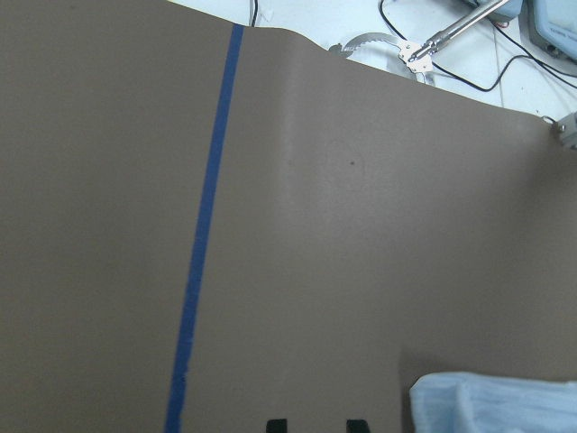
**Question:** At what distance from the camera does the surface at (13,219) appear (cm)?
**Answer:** The surface at (13,219) sits 27.8cm from the camera.

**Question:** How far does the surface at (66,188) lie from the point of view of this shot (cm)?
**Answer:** The depth of the surface at (66,188) is 29.5cm.

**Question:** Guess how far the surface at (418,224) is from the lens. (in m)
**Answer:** The range from the camera to the surface at (418,224) is 0.376m.

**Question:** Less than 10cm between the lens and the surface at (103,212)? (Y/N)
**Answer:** N

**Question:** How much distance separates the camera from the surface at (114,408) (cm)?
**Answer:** From the lens, the surface at (114,408) is about 25.9cm away.

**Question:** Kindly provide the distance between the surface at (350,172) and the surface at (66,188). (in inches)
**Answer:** Measured in 3D, the distance from the surface at (350,172) to the surface at (66,188) is 8.9in.

